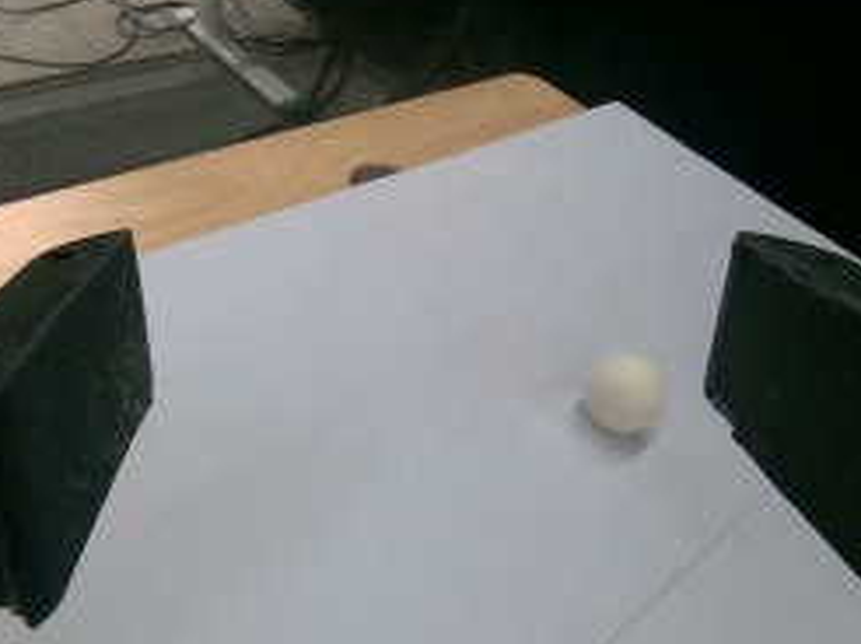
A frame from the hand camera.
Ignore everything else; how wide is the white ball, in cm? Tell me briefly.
About 3.6 centimetres.
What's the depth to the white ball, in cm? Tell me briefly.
Approximately 37.0 centimetres.
